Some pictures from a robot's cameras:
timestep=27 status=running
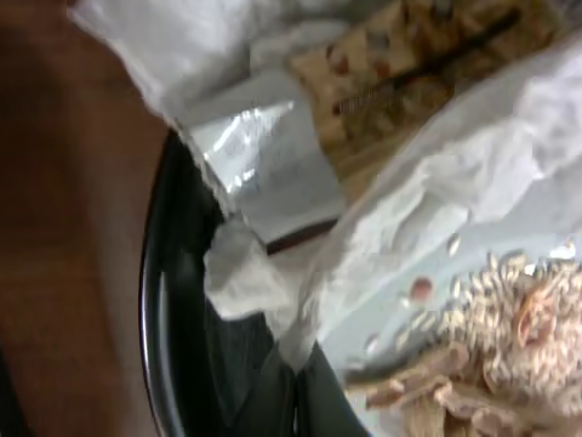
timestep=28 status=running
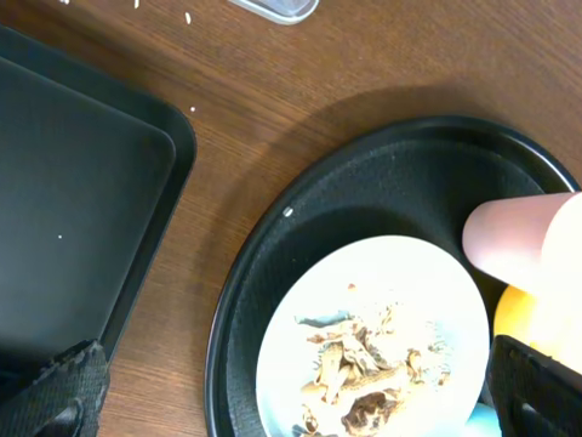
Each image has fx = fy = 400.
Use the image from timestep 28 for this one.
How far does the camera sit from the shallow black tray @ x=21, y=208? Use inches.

9.0in.

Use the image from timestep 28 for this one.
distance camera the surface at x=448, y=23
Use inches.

12.0in.

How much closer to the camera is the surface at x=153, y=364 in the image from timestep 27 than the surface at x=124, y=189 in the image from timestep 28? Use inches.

5.0in.

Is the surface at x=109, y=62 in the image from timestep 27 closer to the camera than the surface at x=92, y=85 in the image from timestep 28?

Yes.

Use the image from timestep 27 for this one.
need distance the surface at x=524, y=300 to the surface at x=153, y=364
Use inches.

4.9in.

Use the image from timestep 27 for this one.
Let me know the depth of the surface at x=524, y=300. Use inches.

5.2in.

